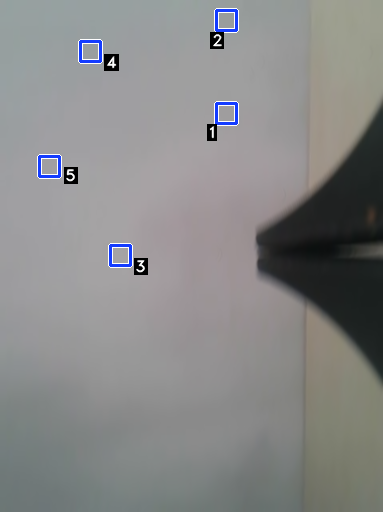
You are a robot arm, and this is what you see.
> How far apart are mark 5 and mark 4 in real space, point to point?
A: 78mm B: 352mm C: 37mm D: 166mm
D
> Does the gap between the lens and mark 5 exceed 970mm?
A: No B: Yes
A
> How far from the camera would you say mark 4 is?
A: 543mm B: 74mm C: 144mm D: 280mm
A
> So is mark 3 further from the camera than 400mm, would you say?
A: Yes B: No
A
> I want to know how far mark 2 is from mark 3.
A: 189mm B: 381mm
B
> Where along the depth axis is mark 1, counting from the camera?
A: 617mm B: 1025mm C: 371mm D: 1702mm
A
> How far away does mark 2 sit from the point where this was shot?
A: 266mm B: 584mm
B
